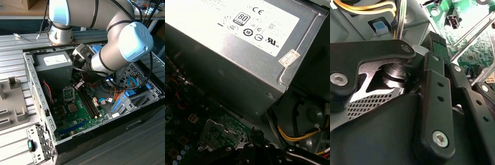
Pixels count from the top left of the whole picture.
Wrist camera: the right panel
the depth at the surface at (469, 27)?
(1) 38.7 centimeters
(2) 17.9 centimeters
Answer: 2
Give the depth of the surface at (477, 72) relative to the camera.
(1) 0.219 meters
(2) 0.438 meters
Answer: 1
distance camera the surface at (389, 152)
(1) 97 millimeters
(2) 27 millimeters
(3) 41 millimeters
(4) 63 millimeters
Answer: 4
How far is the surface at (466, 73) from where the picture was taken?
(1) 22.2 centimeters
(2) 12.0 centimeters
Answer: 1
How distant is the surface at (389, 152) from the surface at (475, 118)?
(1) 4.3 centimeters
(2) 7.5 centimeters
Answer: 1
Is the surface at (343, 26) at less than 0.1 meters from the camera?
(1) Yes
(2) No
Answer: 2
